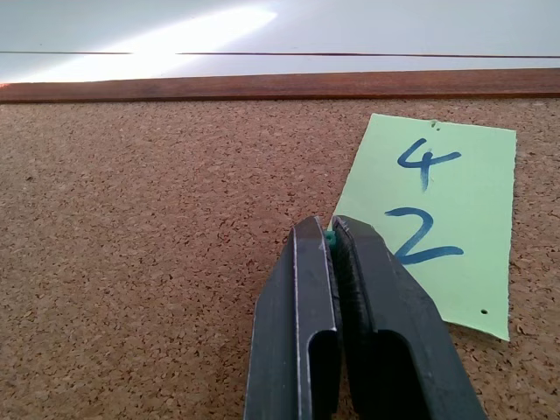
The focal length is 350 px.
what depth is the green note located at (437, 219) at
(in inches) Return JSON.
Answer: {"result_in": 4.3}
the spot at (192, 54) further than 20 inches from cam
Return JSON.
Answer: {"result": false}
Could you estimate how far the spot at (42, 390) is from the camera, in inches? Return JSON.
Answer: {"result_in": 3.7}
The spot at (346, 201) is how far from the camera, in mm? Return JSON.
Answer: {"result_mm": 120}
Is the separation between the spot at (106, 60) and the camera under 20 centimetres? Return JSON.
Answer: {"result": false}
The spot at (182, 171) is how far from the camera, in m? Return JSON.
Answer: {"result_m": 0.142}
